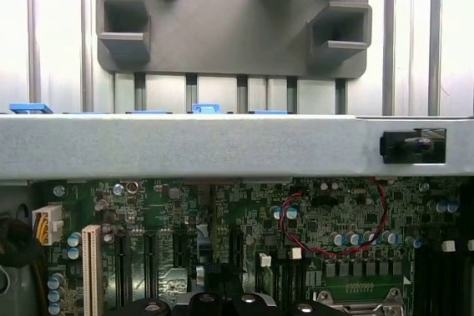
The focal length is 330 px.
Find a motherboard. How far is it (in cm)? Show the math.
Position in the image: (138, 238)
Edge pixels: (47, 256), (416, 256)
Size in the image = 416 - 47 = 369 px
True size ≈ 27.5 cm
Distance = focal length · true size / size in the image = 330 · 27.5 / 369 = 24.6 cm
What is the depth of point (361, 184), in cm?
24.5
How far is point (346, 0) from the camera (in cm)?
25.6
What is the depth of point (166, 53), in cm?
24.8
